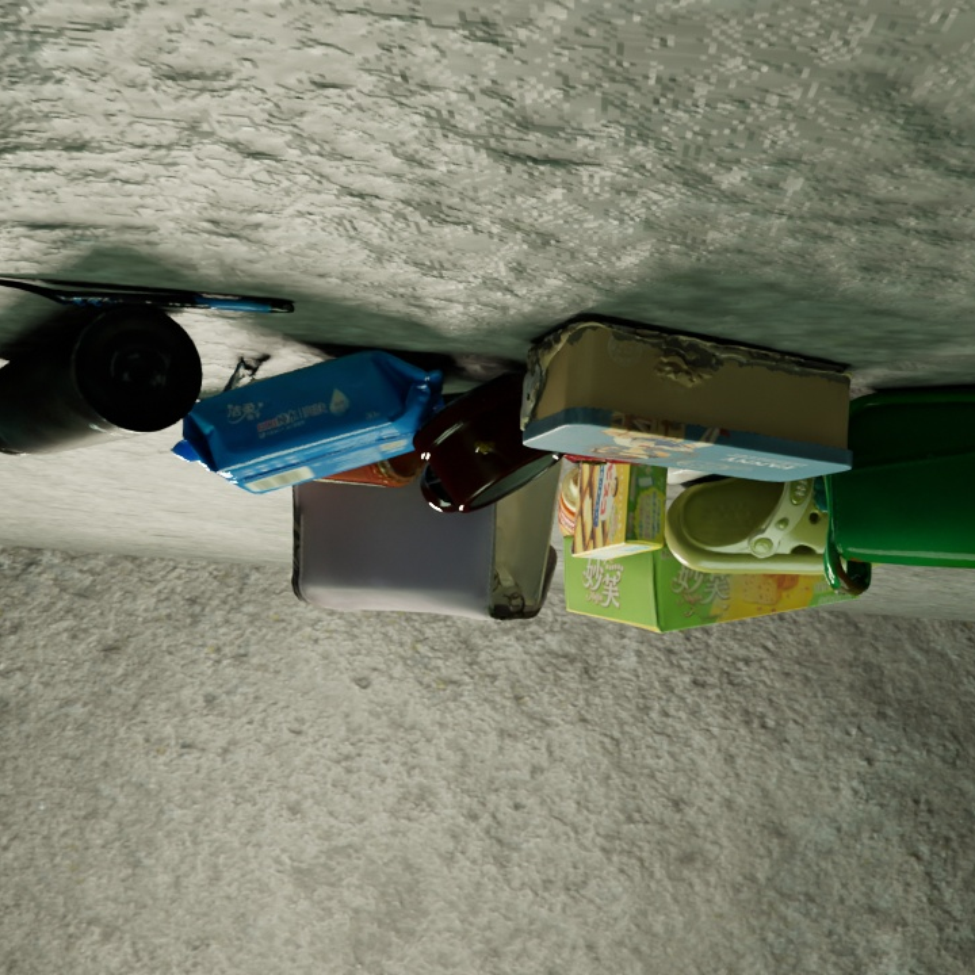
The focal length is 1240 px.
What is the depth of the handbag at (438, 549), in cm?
92.2
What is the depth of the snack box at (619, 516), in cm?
92.1
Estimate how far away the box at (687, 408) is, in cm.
67.1
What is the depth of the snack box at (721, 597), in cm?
106.1
